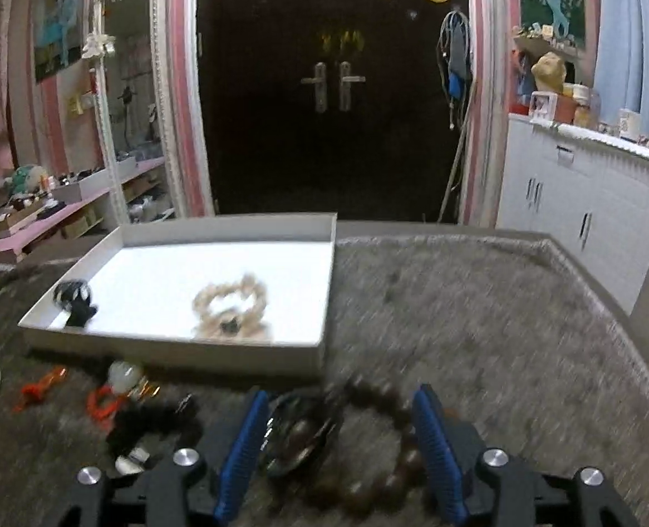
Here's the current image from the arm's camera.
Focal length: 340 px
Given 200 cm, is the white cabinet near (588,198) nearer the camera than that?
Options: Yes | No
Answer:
Yes
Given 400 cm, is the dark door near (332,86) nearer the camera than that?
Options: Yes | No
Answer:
Yes
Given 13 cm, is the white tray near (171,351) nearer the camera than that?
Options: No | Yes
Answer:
No
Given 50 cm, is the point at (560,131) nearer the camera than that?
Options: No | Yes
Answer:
No
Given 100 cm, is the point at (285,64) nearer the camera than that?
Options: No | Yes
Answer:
No
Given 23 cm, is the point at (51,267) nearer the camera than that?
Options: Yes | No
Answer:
No
